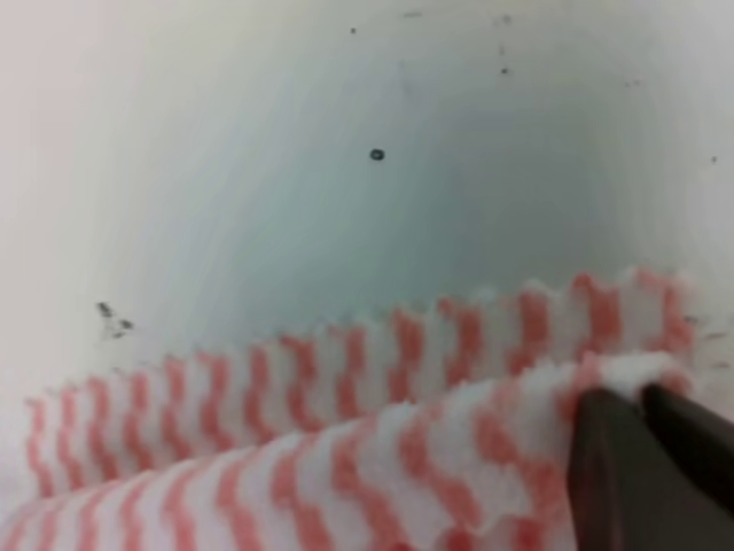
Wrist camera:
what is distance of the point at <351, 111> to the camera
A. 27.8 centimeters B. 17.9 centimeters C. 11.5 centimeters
B. 17.9 centimeters
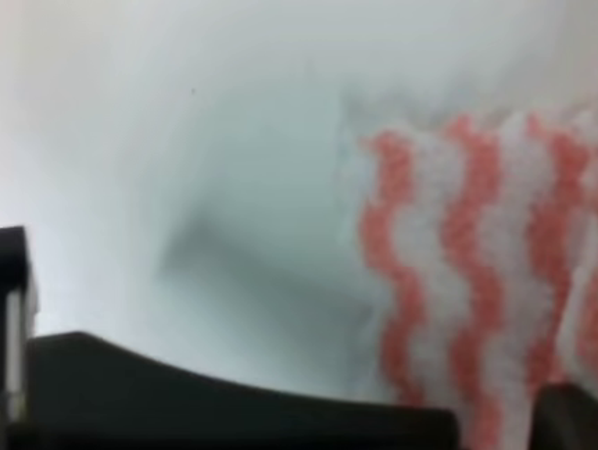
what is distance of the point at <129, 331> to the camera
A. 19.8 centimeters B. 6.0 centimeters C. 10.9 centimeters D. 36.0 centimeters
A. 19.8 centimeters
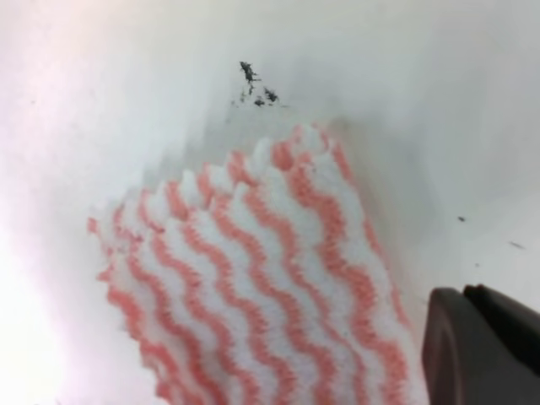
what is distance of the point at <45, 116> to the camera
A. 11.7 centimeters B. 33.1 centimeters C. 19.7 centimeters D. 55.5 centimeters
C. 19.7 centimeters
